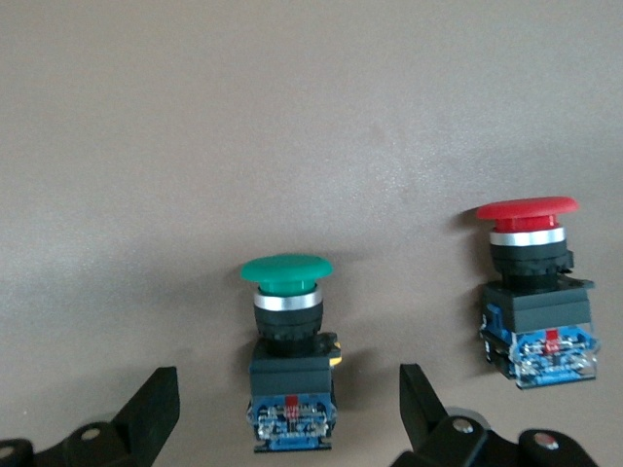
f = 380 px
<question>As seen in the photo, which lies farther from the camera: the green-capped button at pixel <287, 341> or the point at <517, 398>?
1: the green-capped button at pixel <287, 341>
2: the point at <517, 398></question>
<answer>2</answer>
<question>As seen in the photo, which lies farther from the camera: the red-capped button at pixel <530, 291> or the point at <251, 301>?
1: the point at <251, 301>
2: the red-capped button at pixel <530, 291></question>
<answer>1</answer>
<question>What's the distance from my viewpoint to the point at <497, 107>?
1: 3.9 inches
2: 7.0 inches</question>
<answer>2</answer>
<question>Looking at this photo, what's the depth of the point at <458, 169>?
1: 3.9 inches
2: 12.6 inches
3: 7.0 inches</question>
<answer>3</answer>
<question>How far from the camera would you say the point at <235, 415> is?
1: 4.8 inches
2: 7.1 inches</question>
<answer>2</answer>
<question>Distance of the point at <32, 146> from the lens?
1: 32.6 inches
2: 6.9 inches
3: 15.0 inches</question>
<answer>2</answer>
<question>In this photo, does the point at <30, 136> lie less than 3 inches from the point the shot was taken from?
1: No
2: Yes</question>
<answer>1</answer>
